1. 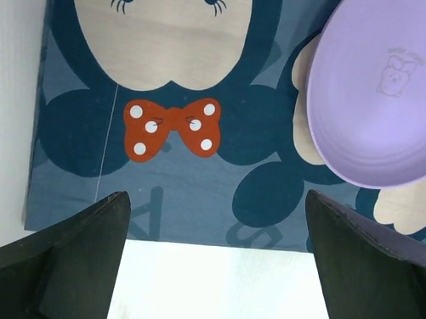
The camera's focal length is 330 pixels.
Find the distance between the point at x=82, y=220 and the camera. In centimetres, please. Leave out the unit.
10.6
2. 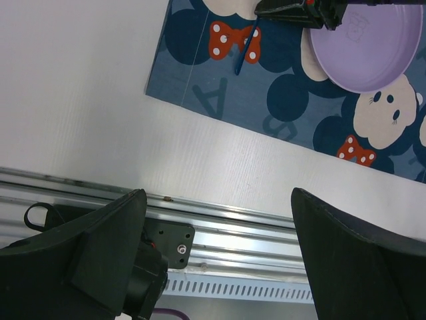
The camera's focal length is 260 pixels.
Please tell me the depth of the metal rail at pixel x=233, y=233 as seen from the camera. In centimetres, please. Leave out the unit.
41.5
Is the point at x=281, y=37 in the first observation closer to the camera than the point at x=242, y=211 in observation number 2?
yes
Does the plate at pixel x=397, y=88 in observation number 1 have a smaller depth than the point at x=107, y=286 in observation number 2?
no
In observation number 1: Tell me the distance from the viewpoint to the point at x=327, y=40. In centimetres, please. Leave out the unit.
24.7
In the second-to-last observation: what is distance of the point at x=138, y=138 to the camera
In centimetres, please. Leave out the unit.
25.7
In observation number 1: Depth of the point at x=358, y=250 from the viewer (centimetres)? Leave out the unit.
9.2
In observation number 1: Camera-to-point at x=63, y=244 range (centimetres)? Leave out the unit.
8.8
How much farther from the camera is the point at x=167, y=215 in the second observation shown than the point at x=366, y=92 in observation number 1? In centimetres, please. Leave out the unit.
9.8
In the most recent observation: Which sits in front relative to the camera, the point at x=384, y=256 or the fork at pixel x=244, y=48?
point at x=384, y=256
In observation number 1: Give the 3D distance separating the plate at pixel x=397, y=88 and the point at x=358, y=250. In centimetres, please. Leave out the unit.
25.0
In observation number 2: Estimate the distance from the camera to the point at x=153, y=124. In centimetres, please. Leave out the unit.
35.4
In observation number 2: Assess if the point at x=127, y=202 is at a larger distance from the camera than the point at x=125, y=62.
no
